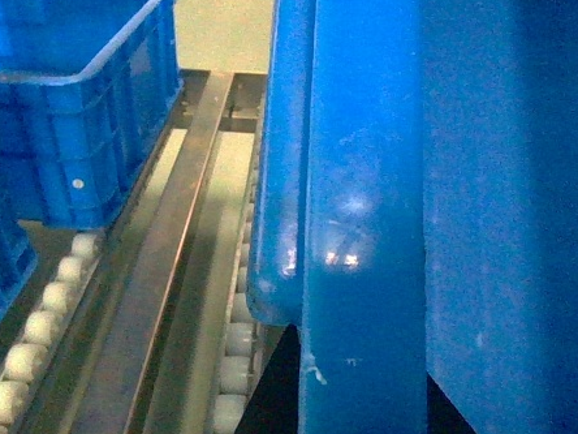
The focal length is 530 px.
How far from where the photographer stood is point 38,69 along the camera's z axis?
88.2 centimetres

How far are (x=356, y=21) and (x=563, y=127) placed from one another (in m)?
0.192

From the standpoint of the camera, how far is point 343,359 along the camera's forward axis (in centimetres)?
6.4

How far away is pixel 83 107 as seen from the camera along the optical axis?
18.90 inches

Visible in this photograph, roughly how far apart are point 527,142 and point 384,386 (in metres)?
0.207

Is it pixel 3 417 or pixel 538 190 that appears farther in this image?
pixel 3 417

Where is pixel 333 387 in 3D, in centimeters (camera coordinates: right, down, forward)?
(0.5, 2.0, 6.3)

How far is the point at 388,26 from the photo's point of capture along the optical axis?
0.078m

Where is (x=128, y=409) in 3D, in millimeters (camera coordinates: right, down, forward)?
(-114, 137, 372)

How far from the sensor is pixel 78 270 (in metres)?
0.515

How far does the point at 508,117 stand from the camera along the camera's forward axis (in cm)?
24.5

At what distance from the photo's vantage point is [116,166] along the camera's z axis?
0.568m

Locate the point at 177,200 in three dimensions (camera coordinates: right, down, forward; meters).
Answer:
(-0.120, -0.018, 0.573)

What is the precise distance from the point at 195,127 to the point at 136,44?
0.495ft

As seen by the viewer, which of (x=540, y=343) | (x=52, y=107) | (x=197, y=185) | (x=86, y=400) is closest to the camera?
(x=540, y=343)

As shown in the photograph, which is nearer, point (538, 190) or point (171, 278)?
point (538, 190)

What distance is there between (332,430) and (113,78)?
0.543 metres

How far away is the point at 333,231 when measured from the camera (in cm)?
6.9

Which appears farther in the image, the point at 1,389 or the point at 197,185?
the point at 197,185

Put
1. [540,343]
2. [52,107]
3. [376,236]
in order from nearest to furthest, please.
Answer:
[376,236] < [540,343] < [52,107]

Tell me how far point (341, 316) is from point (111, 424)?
347mm

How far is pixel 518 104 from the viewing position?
24.3 cm

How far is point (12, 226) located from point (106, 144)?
0.403 feet
